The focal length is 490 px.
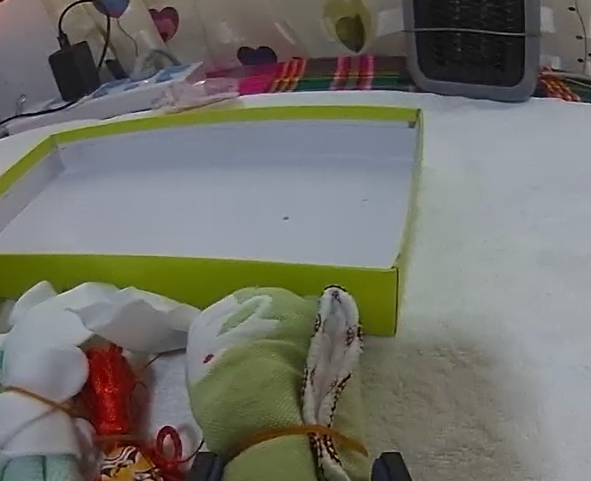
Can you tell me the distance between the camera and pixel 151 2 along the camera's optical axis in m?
0.553

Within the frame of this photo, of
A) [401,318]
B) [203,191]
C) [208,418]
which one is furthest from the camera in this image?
[203,191]

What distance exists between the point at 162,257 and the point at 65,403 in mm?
66

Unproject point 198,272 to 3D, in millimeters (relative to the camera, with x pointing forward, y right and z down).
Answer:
(182, -37, 12)

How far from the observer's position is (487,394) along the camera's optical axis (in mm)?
155

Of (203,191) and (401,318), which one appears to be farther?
(203,191)

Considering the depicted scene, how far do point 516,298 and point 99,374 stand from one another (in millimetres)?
169

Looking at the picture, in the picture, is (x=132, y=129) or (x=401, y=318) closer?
(x=401, y=318)

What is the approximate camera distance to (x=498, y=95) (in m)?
0.385

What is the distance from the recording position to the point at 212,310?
153 mm

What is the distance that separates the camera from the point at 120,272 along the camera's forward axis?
0.195 meters

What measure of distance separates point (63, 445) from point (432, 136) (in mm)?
292

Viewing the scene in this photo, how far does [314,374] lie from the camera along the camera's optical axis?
0.413ft

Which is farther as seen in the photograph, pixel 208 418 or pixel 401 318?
pixel 401 318

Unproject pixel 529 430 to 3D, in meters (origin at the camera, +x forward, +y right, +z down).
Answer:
(0.140, 0.080, 0.060)

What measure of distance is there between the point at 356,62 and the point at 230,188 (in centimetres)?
32.8

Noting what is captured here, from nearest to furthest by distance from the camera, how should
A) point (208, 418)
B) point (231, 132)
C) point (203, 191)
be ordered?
point (208, 418) < point (203, 191) < point (231, 132)

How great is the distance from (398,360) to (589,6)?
1.709 ft

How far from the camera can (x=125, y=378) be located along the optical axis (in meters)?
0.159

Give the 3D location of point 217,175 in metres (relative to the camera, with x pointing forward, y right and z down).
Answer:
(0.303, -0.049, -0.042)

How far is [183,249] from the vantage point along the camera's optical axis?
0.242 m

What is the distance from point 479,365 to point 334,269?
65mm

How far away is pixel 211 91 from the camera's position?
18.41 inches
